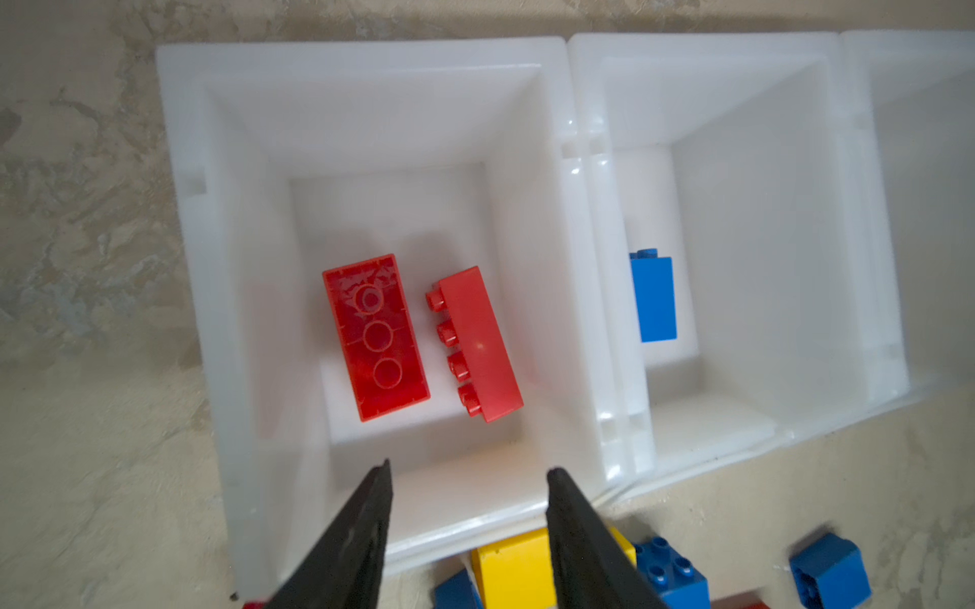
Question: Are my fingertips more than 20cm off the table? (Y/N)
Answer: N

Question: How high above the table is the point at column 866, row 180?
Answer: Roughly 7.9cm

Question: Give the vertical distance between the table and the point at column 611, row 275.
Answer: Roughly 8.0cm

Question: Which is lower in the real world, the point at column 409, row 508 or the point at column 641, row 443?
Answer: The point at column 409, row 508

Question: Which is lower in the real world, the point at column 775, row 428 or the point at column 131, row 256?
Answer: The point at column 131, row 256

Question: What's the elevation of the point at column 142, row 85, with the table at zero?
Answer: Roughly 0.0cm

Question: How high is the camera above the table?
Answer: Roughly 18.2cm

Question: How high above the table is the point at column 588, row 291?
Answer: Roughly 7.9cm

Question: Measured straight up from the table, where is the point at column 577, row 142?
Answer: Roughly 8.0cm

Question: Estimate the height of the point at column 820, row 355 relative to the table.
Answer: Roughly 6.4cm

